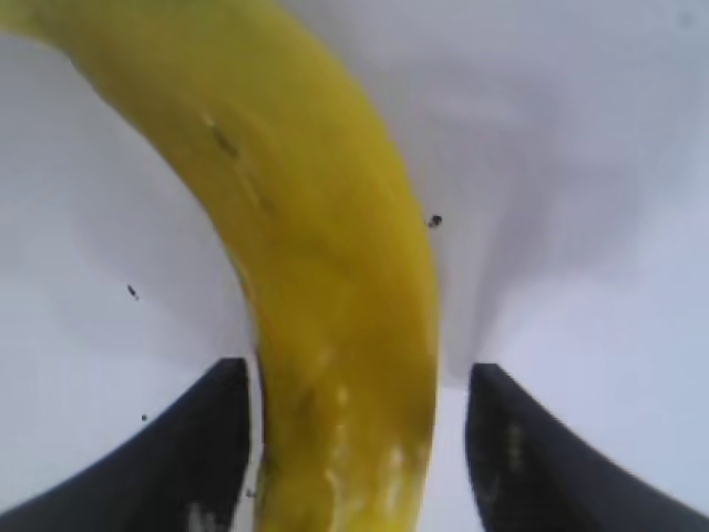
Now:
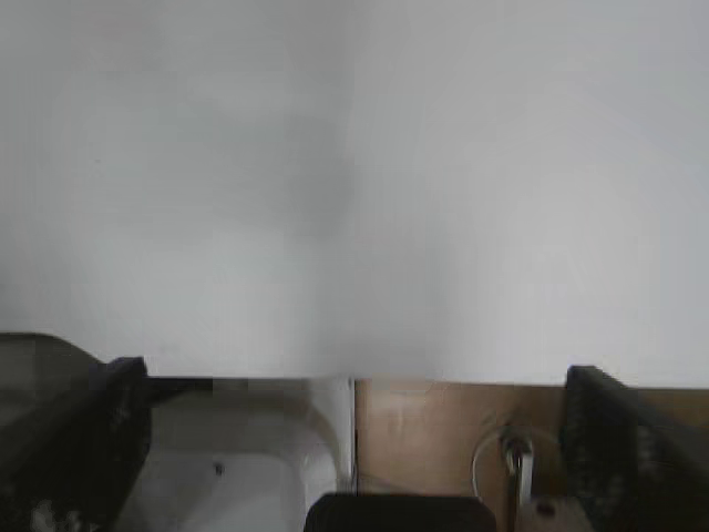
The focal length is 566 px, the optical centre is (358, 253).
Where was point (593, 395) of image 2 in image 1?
on the gripper
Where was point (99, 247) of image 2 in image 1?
out of view
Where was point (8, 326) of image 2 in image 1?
out of view
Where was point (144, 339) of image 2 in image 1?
out of view
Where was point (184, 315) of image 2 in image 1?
out of view
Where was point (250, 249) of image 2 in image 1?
out of view
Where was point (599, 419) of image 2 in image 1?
on the gripper
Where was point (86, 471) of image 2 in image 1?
on the gripper
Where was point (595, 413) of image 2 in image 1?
on the gripper
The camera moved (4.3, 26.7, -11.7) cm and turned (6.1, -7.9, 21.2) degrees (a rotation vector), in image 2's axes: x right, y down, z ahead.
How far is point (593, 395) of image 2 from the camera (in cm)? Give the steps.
Match in image 1: it moves with the camera, so can't triangulate
Estimated depth: about 10.8 cm
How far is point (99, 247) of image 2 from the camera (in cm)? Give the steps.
Match in image 1: out of view, so can't triangulate
Estimated depth: about 28.5 cm
